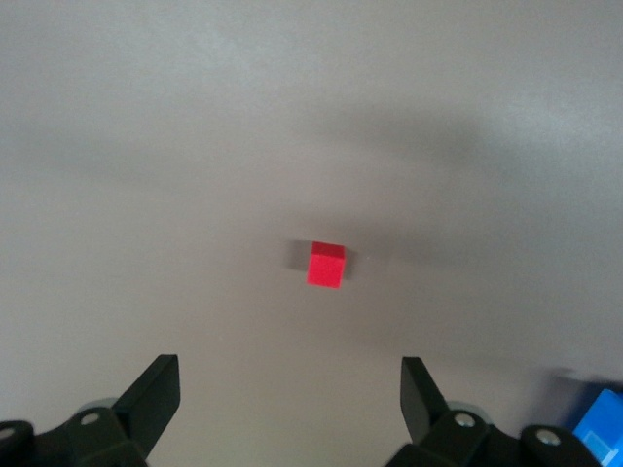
(1) left or right for the red cube
Solution: Right
(2) Please estimate how far the red cube lies ahead of the gripper tips along its pointing axis. A rough figure will do. Write numbers in words.
Solution: Twenty-one centimetres
